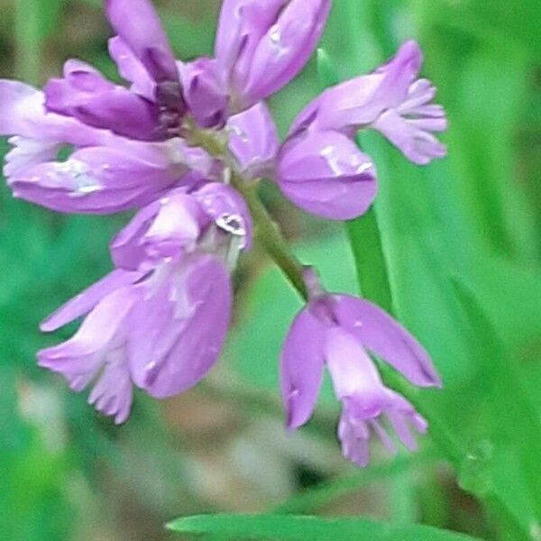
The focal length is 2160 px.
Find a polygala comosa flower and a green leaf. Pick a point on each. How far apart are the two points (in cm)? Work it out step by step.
Polygala comosa flower: pixel (353, 369), depth ≈ 6.8 cm
Green leaf: pixel (307, 528), depth ≈ 7.2 cm
Gap across the image ≈ 0.6 cm
Depth gap = 7.2 - 6.8 = 0.4 cm
Distance = √(gap across the image² + depth gap²) = √(0.6² + 0.4²) = 0.7 cm
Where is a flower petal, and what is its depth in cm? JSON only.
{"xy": [99, 178], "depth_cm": 6.8}
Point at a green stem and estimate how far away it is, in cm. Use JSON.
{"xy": [271, 235], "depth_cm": 6.9}
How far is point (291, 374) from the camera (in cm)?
6.9
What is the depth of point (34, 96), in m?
0.072
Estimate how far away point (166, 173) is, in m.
0.069
